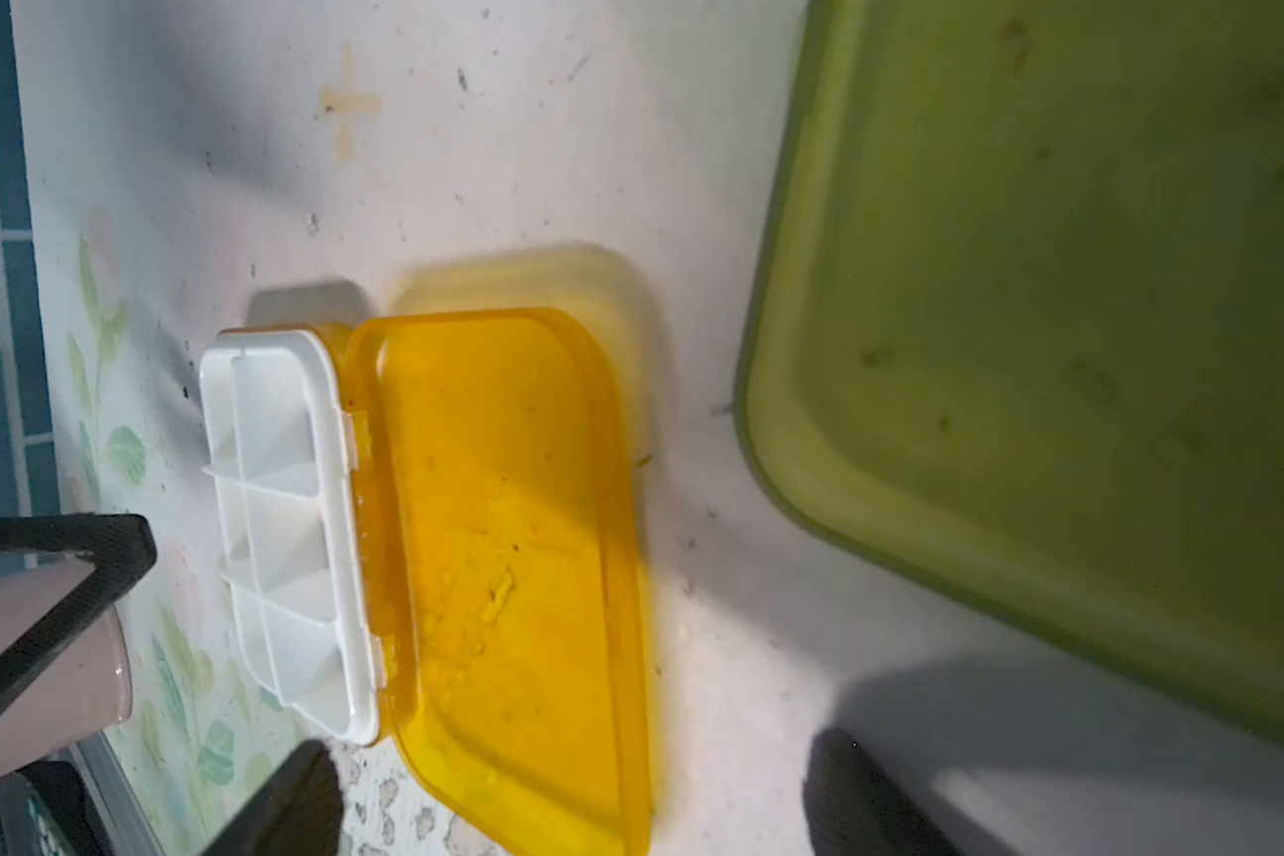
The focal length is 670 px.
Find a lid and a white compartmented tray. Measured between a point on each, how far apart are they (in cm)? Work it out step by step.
Lid: at (490, 536), depth ≈ 13.3 cm
White compartmented tray: at (266, 374), depth ≈ 15.9 cm
Offset in the image plane ≈ 6.3 cm
Depth offset = 15.9 - 13.3 = 2.6 cm
Total distance = √(offset in the image plane² + depth offset²) = √(6.3² + 2.6²) = 6.8 cm
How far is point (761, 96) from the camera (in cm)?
8.9
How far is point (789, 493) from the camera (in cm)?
9.3
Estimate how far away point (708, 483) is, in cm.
10.3
